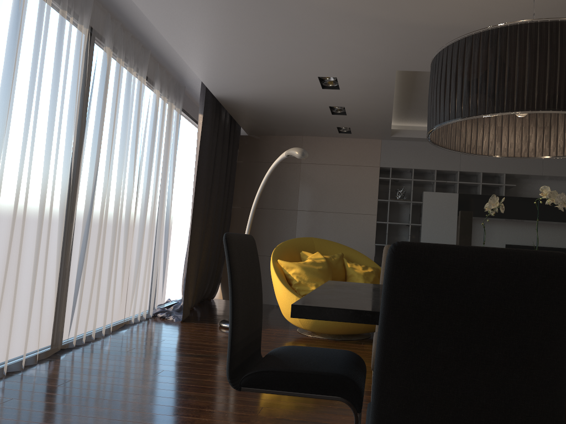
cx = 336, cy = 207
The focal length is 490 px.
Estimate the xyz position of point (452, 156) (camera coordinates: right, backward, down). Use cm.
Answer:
(166, -694, -72)

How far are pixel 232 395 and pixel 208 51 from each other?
9.07 feet

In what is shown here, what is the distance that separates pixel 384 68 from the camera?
4245 mm

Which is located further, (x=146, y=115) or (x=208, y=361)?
(x=146, y=115)

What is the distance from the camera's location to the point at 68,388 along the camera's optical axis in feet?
9.33

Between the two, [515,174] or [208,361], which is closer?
[208,361]

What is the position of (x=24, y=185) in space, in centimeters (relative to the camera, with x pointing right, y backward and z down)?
(-194, -303, -13)

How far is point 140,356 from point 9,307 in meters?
1.01

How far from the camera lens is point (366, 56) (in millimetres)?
4000

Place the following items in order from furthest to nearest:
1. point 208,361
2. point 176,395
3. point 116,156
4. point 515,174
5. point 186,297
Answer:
point 515,174
point 186,297
point 116,156
point 208,361
point 176,395

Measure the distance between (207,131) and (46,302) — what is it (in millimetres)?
2820

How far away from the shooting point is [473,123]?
1775 millimetres

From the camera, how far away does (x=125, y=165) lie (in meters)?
4.43

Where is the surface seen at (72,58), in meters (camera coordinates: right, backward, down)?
(-1.88, -3.45, -1.06)

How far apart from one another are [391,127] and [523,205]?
214 centimetres

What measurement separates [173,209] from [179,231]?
60 cm

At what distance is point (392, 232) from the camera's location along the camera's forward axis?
7.29 metres

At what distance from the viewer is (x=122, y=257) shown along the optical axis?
4.48 m

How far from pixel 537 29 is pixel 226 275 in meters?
6.36

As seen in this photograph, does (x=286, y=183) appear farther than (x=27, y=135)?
Yes

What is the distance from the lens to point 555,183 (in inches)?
282

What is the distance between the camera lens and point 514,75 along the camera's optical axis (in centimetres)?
159

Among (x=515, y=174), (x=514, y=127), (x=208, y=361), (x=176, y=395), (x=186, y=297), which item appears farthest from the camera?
(x=515, y=174)
